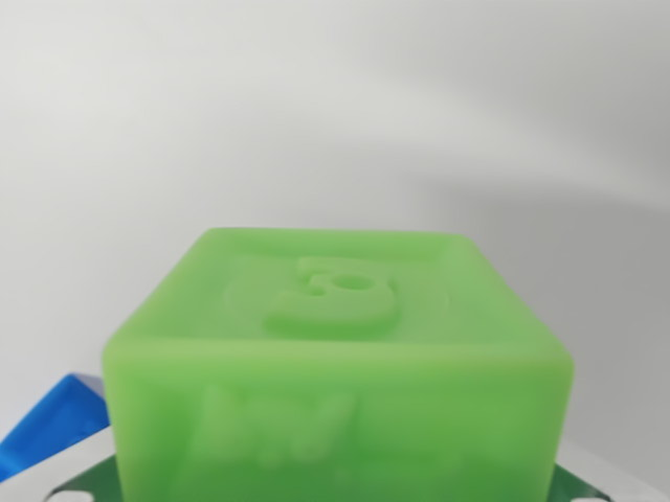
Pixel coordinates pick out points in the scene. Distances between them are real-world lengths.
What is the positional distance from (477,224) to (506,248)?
0.02m

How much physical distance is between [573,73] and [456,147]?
1.91 inches

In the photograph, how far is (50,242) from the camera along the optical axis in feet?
0.70

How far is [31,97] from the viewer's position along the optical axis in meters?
0.20

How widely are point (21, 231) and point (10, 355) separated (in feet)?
0.18

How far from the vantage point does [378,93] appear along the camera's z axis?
0.647 ft

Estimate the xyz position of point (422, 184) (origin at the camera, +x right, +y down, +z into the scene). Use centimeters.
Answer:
(3.1, -2.7, 20.7)

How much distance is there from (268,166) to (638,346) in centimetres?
17.1

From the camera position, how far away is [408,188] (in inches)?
8.16

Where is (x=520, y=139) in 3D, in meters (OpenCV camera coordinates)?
(0.067, -0.043, 0.202)

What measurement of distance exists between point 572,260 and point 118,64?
0.19 m

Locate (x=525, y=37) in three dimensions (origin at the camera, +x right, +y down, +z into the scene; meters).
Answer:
(0.065, -0.077, 0.192)

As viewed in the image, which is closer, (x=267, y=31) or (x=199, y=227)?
(x=267, y=31)

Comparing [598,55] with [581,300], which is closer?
[598,55]

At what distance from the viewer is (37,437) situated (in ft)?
0.65

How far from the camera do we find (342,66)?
0.19 metres

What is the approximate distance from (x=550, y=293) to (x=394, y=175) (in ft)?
0.27

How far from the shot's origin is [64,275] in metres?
0.22

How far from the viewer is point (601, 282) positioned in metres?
0.22

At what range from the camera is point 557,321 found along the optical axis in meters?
0.22
